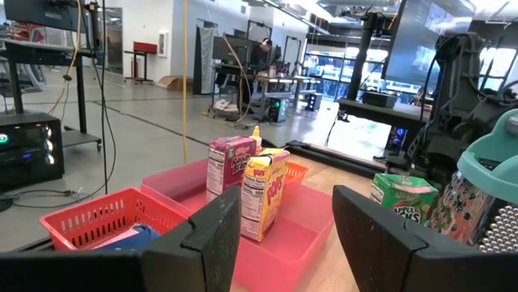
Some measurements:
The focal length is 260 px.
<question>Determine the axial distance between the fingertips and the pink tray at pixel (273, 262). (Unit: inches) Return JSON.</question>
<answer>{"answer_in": 4.5}</answer>
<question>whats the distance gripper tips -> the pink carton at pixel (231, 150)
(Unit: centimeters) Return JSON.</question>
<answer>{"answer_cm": 29.2}</answer>
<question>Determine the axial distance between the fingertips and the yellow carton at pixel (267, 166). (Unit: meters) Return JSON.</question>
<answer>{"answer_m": 0.213}</answer>
